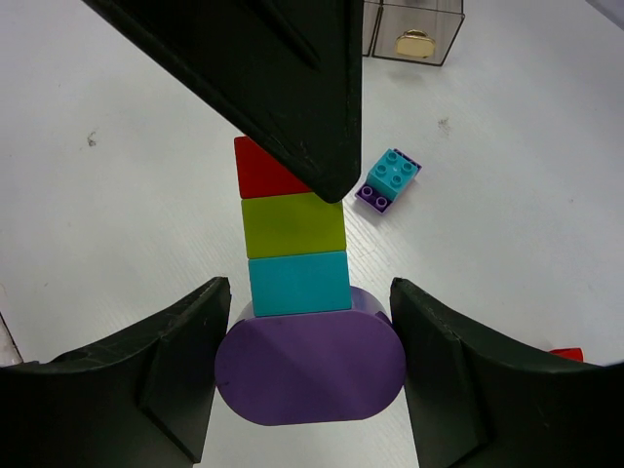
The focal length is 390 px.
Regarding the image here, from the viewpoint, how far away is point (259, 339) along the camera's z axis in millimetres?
121

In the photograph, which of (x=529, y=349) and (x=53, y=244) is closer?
(x=529, y=349)

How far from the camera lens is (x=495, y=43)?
427 mm

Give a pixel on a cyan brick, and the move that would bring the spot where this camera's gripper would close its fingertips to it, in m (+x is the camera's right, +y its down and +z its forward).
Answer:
[387,179], offset (0.067, -0.066, 0.179)

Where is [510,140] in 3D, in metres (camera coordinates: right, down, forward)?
(0.204, -0.092, 0.385)

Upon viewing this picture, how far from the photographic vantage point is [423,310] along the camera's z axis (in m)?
0.106

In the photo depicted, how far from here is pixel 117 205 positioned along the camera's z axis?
358 millimetres

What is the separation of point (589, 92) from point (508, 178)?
149 millimetres

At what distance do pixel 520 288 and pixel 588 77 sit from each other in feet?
0.851

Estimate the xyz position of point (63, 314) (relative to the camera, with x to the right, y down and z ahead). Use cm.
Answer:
(-20.9, 7.0, 32.5)

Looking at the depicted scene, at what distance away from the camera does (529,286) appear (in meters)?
0.336

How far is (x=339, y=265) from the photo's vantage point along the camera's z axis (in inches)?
4.68

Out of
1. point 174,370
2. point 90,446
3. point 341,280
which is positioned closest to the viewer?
point 90,446

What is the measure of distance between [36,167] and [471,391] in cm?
43.1

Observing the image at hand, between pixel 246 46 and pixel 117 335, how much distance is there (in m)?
0.072

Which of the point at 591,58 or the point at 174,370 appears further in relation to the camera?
the point at 591,58

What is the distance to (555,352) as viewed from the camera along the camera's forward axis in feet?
0.999

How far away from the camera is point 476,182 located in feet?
1.209
